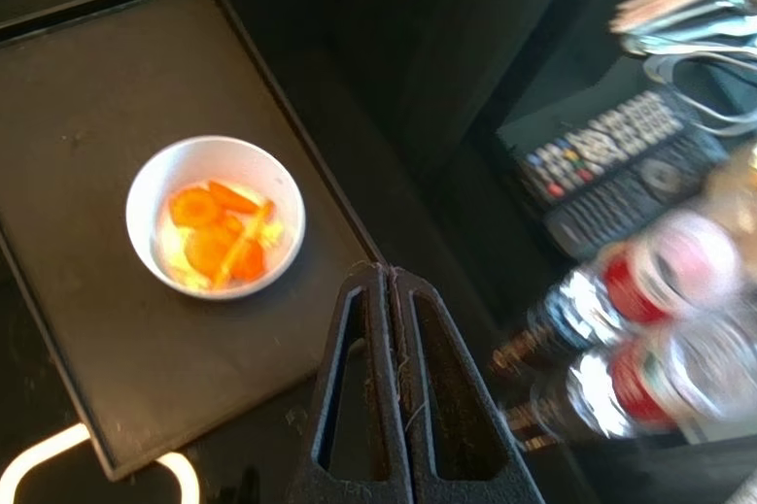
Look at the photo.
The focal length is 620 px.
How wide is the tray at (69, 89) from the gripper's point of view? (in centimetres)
Roughly 24.8 centimetres.

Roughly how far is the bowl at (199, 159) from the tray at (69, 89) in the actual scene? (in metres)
0.133 metres or so.

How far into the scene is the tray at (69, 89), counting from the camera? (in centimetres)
It's about 49.8 centimetres away.

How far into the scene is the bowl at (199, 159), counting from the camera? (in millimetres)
About 467 millimetres.

